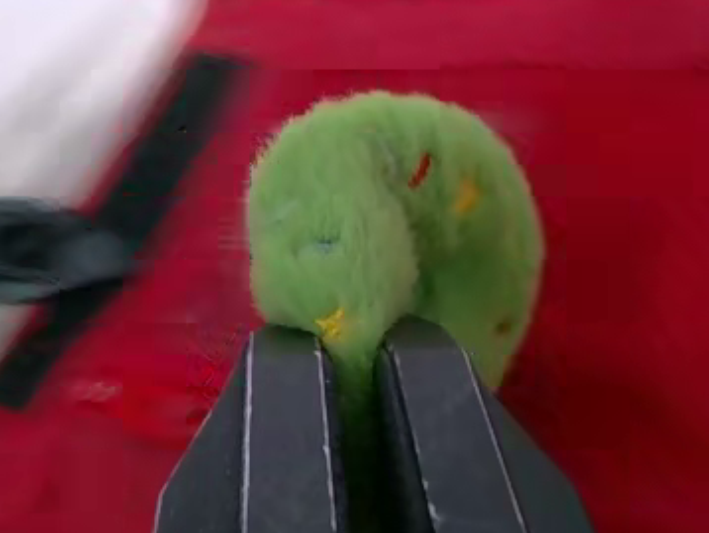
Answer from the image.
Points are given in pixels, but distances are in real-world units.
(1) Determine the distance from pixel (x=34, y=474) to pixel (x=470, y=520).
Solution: Roughly 6.0 in.
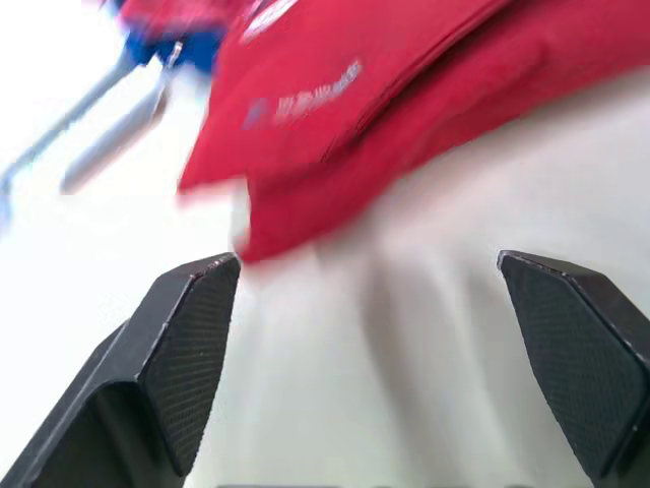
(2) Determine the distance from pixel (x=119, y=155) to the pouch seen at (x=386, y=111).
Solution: Roughly 15.1 in.
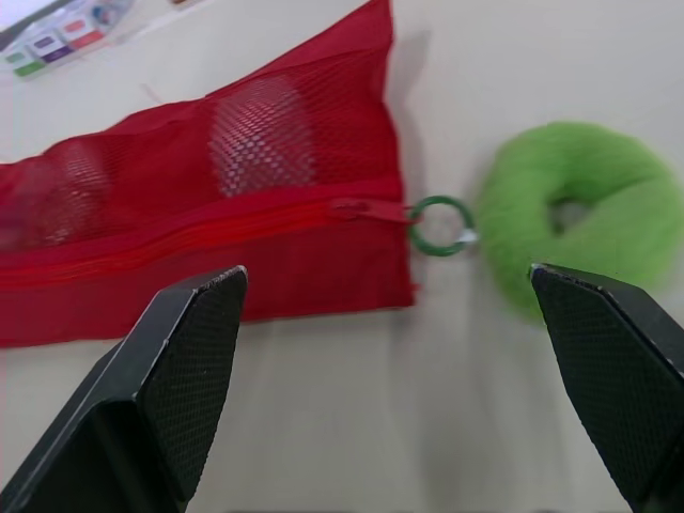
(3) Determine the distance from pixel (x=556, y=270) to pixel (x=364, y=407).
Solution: Roughly 2.9 in.
